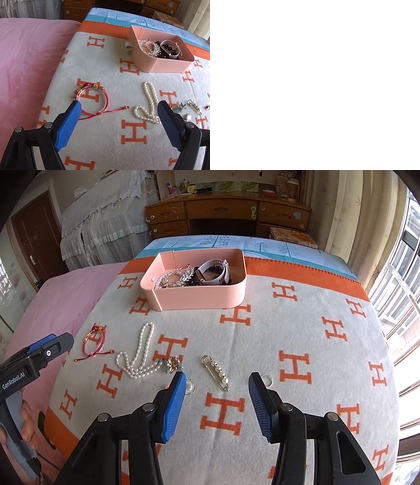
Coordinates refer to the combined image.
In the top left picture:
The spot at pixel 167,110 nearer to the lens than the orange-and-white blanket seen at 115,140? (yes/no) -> Yes.
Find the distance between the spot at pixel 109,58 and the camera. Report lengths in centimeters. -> 27.4
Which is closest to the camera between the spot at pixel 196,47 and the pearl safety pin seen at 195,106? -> pearl safety pin seen at 195,106
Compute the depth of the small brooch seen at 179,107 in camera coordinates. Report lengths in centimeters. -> 20.6
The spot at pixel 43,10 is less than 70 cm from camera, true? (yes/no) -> No.
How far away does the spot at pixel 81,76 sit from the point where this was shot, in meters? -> 0.239
